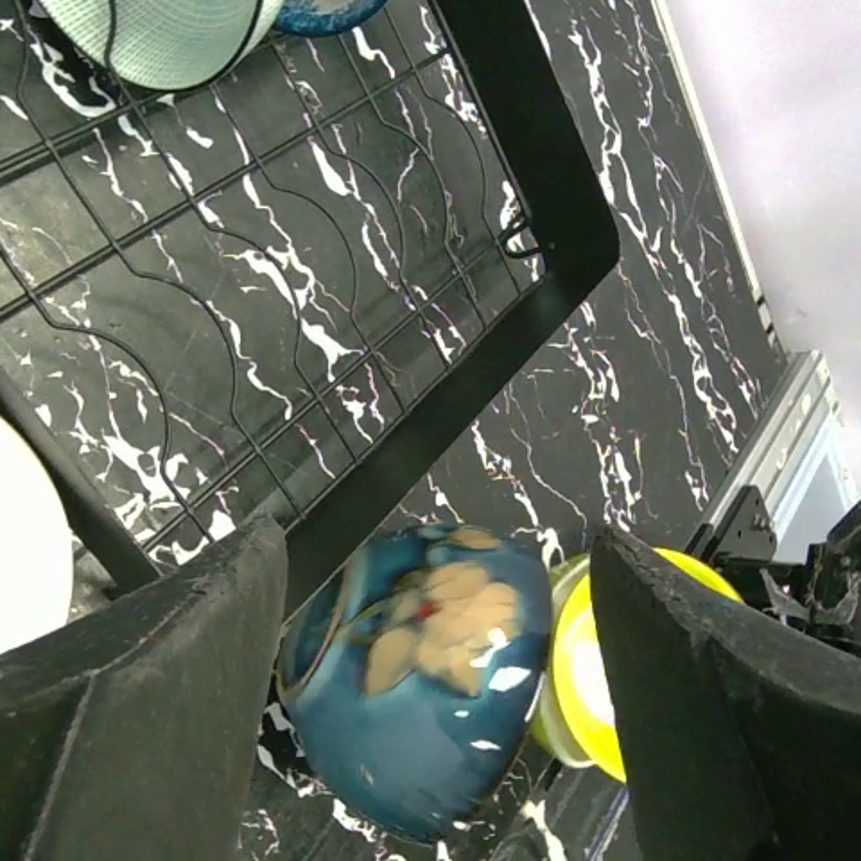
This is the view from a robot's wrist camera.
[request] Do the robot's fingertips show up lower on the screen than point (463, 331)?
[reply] yes
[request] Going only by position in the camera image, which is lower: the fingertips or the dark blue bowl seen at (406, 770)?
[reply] the dark blue bowl seen at (406, 770)
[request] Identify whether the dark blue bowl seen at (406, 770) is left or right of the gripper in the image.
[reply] left
